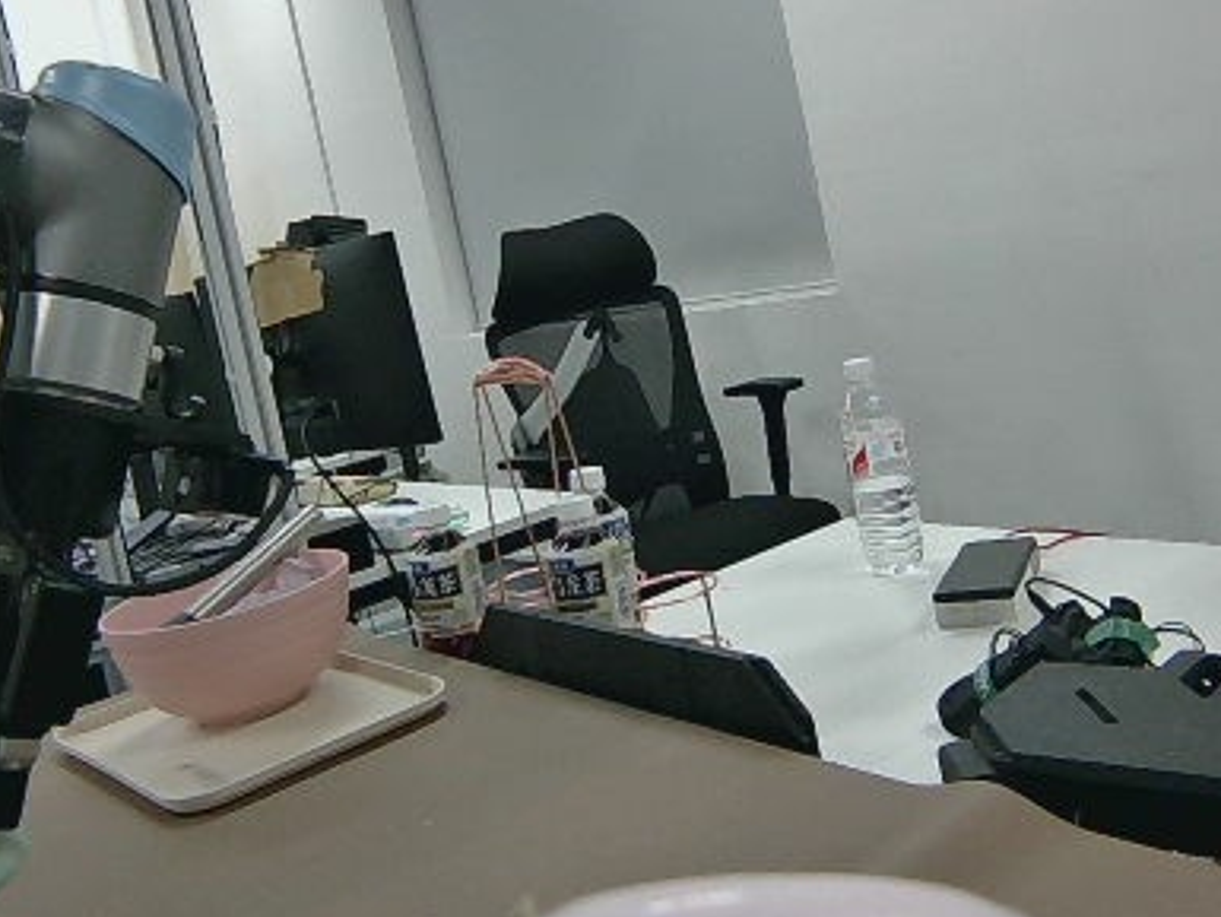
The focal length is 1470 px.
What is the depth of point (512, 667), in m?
1.144
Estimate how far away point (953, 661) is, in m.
1.246
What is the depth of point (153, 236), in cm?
68.9
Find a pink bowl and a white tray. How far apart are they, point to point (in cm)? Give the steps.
Pink bowl: pixel (229, 667), depth ≈ 110.4 cm
White tray: pixel (179, 763), depth ≈ 107.9 cm
Gap in the image plane ≈ 7.1 cm
Depth gap = 110.4 − 107.9 = 2.5 cm
Distance = √(gap in the image plane² + depth gap²) = √(7.1² + 2.5²) = 7.5 cm
